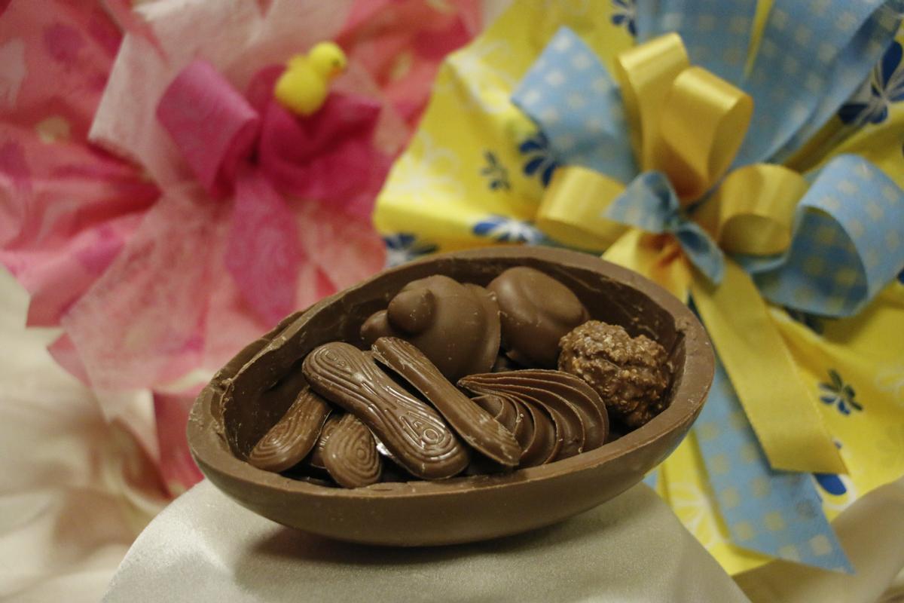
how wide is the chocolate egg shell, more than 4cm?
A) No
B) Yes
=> B)
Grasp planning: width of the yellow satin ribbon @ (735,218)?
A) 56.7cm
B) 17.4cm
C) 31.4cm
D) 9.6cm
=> D)
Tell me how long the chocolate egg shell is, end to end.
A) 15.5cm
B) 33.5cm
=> A)
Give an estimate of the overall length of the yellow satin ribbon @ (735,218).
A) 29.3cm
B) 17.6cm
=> B)
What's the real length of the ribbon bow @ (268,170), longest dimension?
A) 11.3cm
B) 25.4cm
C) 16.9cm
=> A)
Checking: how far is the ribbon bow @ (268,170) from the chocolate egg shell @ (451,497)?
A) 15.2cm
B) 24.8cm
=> B)
